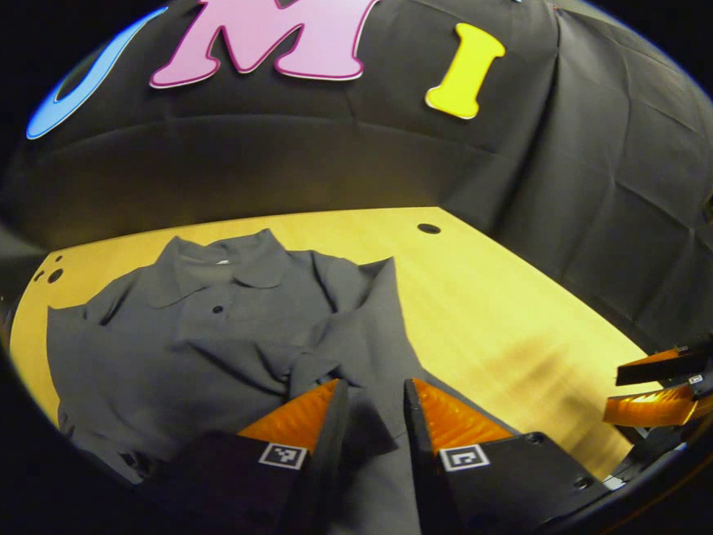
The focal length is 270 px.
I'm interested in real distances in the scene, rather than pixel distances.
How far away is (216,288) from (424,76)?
1.762 feet

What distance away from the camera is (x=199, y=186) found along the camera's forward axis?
1.352 feet

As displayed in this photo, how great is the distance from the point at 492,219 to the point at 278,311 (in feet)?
2.095

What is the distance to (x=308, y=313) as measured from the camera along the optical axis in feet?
1.035

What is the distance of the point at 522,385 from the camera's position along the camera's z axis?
0.751 ft

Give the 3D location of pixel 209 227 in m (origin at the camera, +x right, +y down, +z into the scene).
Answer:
(-0.308, -0.093, 0.477)

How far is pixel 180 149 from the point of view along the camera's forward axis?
0.332 metres

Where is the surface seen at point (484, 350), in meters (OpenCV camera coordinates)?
(0.157, 0.118, 0.280)

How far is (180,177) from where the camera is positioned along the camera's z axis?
1.234ft

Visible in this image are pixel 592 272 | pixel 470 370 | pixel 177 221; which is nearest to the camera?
pixel 470 370

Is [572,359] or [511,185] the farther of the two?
[511,185]

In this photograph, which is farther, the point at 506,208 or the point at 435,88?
the point at 506,208

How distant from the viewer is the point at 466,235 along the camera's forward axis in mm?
547

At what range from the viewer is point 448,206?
668 mm

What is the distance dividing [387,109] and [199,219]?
0.447 m

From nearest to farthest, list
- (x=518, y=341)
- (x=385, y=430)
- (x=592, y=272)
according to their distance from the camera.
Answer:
(x=385, y=430) → (x=518, y=341) → (x=592, y=272)

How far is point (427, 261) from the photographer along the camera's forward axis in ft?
1.448

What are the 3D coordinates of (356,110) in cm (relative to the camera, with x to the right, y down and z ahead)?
(-0.7, -31.7, 38.7)

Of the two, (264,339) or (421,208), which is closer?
(264,339)

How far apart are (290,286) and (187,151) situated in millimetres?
330

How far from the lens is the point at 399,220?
0.570 m

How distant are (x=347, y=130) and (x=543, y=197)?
473 millimetres

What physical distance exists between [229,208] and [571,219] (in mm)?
840
